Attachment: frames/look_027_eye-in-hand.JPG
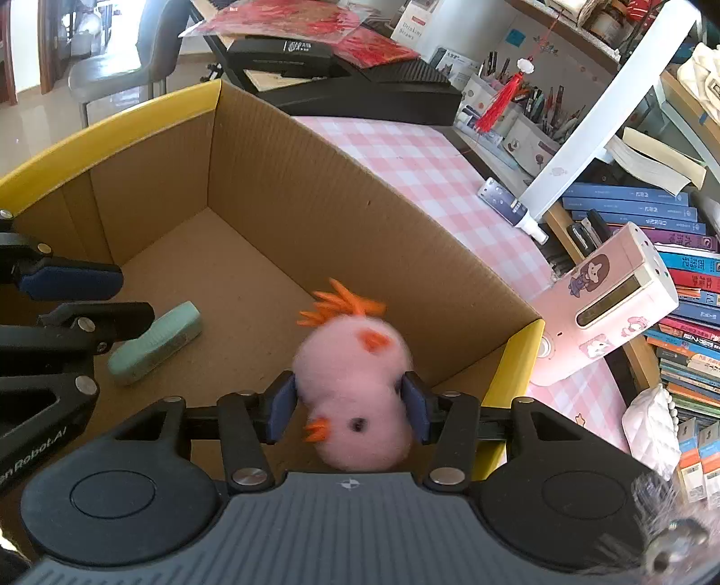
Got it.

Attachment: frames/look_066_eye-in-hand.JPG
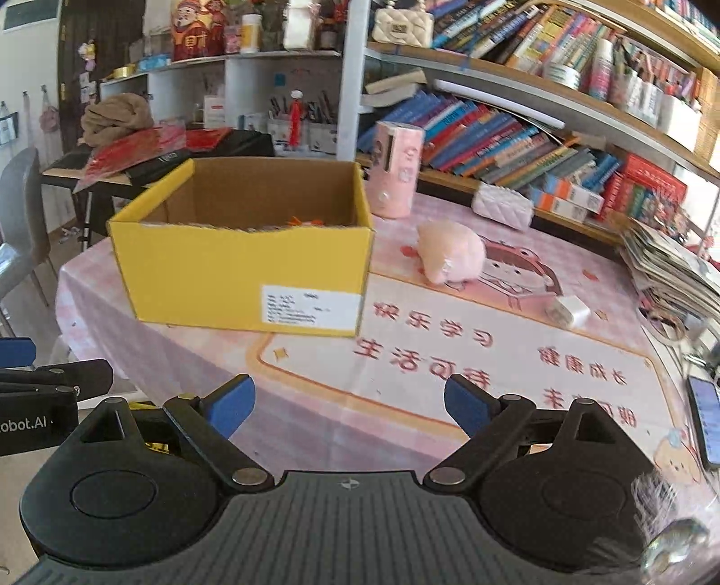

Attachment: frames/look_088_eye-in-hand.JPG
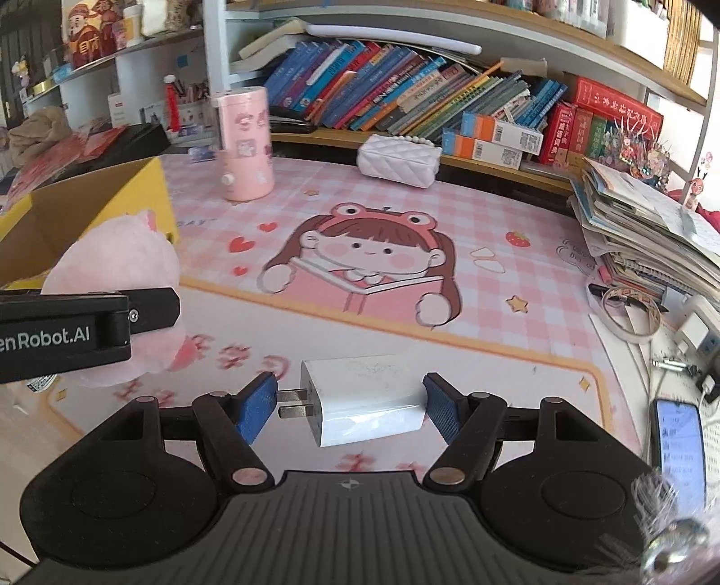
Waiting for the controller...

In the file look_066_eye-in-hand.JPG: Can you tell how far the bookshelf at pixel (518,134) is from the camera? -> 618 millimeters.
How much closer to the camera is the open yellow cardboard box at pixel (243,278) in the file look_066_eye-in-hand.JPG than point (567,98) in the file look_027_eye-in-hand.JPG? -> 199 millimeters.
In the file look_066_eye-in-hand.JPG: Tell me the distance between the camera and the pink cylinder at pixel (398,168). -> 511 millimeters.
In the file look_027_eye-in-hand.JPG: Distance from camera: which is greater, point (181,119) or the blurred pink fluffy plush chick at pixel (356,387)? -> Point (181,119).
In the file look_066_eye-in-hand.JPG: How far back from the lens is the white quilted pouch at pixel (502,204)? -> 583 millimeters.
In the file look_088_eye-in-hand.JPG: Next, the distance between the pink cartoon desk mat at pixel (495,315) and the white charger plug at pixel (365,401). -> 230 millimeters.
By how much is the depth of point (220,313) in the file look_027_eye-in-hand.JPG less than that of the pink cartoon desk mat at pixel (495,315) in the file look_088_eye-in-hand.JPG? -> 88 millimeters.
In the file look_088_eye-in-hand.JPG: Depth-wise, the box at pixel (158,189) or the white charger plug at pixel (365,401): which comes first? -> The white charger plug.
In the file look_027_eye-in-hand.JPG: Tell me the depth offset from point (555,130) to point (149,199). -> -298 millimeters.
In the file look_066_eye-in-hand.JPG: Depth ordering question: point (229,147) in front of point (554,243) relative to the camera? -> No.
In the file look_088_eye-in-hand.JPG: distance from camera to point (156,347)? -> 143 millimeters.
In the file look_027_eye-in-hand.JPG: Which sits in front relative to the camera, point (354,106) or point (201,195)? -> Point (201,195).
